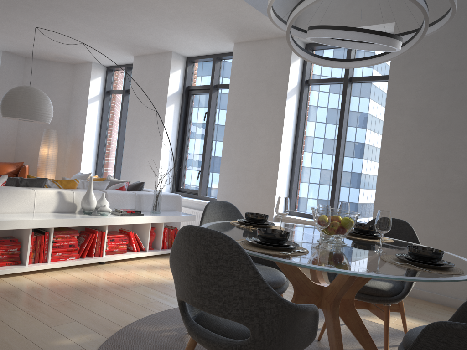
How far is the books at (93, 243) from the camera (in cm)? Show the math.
Opposite edges: (92, 228), (93, 257)
Physical span ≈ 29.6 cm
Span in pixels = √((93 - 92)² + (257 - 228)²) = 29 px
Focal length ≈ 400 px
Distance = focal length × physical span / span in pixels = 400 × 29.6 / 29 = 408.3 cm
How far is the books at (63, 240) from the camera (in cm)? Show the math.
Opposite edges: (52, 240), (77, 239)
Physical span ≈ 24.3 cm
Span in pixels = √((77 - 52)² + (240 - 239)²) = 25 px
Distance = focal length × physical span / span in pixels = 400 × 24.3 / 25 = 388.8 cm
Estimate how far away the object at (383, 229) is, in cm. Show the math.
Opposite edges: (380, 210), (380, 255)
Physical span ≈ 24.0 cm
Span in pixels = 255 - 210 = 45 px
Distance = focal length × physical span / span in pixels = 400 × 24.0 / 45 = 213.3 cm
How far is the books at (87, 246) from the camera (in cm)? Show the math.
Opposite edges: (89, 231), (84, 258)
Physical span ≈ 28.1 cm
Span in pixels = √((89 - 84)² + (258 - 231)²) = 27 px
Distance = focal length × physical span / span in pixels = 400 × 28.1 / 27 = 416.3 cm
